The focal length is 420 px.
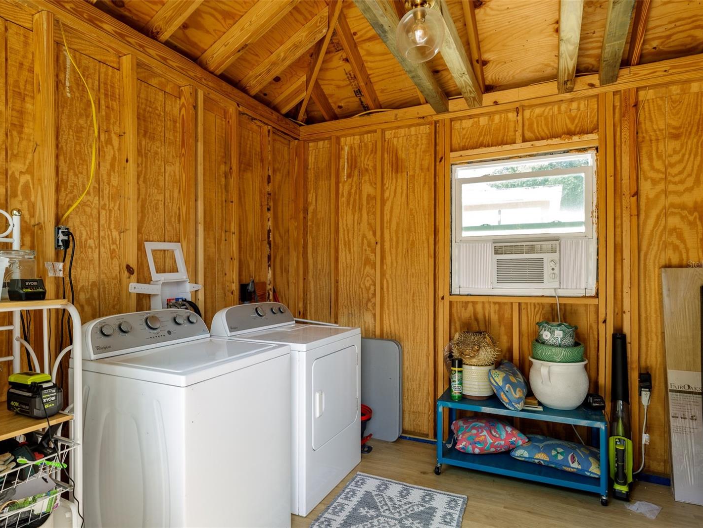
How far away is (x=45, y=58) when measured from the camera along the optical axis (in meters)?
1.78

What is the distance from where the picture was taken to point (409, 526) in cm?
211

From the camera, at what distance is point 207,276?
269 cm

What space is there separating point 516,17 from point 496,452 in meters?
2.69

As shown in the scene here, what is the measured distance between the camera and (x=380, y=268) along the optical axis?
3.38 m

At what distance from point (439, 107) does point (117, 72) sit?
206 cm

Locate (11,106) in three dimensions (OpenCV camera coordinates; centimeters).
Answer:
(-141, -66, 169)

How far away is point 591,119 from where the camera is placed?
2.83 metres

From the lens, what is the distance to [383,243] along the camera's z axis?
11.1 feet

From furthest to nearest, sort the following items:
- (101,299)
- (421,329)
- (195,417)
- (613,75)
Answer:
1. (421,329)
2. (613,75)
3. (101,299)
4. (195,417)

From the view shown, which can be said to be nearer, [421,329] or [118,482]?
[118,482]

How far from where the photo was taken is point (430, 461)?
9.35 ft

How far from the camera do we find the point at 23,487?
135 cm

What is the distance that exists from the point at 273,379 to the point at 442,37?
161 centimetres

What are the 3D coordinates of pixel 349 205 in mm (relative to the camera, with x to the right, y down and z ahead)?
(-24, -484, 3506)

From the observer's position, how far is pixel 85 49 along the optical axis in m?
1.99

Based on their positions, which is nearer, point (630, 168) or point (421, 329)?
point (630, 168)

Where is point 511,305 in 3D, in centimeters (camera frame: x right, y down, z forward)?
(112, 29, 301)

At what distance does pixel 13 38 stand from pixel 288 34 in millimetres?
1606

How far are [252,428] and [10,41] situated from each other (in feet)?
6.25

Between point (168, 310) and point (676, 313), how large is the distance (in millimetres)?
2897

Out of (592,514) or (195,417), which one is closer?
(195,417)

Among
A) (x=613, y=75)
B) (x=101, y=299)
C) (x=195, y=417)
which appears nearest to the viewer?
(x=195, y=417)
